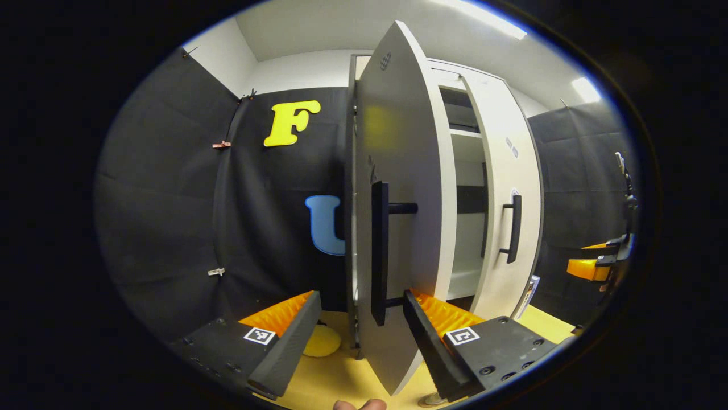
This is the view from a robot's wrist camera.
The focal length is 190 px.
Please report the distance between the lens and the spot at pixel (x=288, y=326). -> The depth is 8.2 centimetres.
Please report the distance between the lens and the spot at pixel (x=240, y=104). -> 77.6 centimetres from the camera.
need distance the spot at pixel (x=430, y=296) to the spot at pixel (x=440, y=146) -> Close to 13.8 centimetres.
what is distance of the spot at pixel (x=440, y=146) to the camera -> That's 12.8 centimetres.
